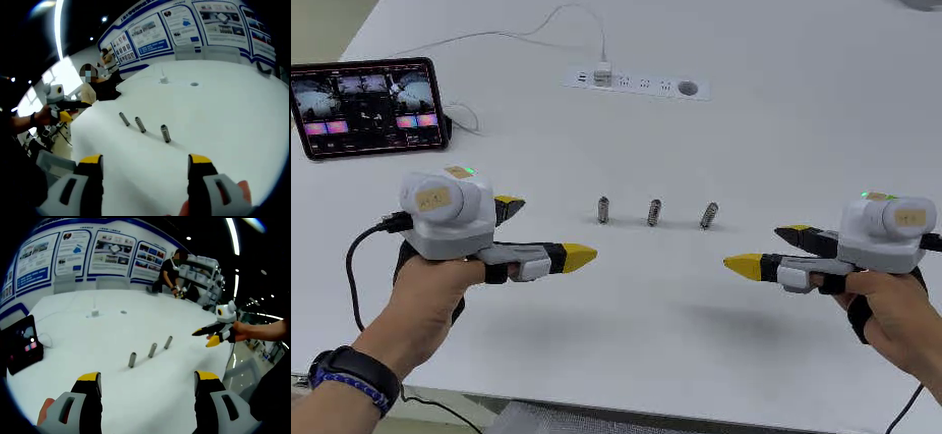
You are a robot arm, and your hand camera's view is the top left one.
How far away from the viewer does the pins @ x=140, y=124 sit?

Roughly 26.3 cm.

Could you check which is nearer to the camera, the spot at x=133, y=80 or the spot at x=137, y=41?

The spot at x=133, y=80 is nearer.

How far away from the viewer does the spot at x=167, y=165 sit?

The depth is 17.8 cm.

From the camera's point of view, which is nearer: the spot at x=117, y=35 or the spot at x=186, y=176?

That would be the spot at x=186, y=176.

Range to the spot at x=117, y=54?

The spot at x=117, y=54 sits about 307.2 cm away.

From where this photo was taken, how far away is the spot at x=173, y=94?

I'd estimate 38.8 cm.

